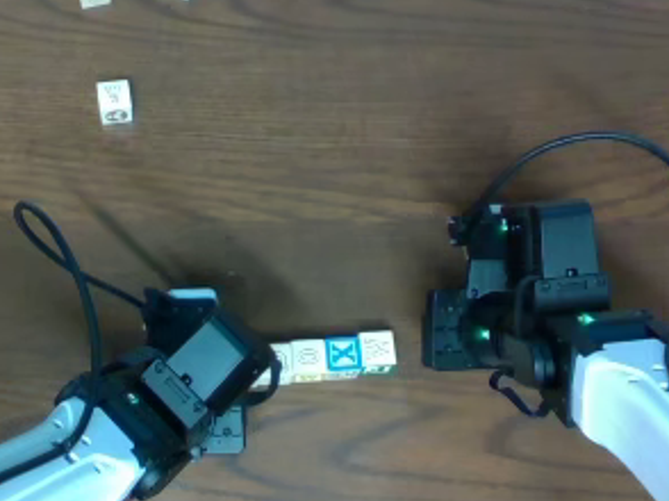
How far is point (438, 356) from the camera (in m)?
0.810
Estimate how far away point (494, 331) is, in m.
0.764
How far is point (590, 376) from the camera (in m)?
0.611
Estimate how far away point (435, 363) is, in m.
0.809
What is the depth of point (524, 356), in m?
0.669
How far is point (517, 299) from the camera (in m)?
0.770
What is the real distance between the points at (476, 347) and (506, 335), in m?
0.047
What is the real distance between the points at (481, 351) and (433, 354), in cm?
3.7
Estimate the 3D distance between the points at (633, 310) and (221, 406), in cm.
27.2
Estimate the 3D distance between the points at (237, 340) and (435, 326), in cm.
20.7
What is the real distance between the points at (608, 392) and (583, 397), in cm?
2.4
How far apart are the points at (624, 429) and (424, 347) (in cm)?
25.4
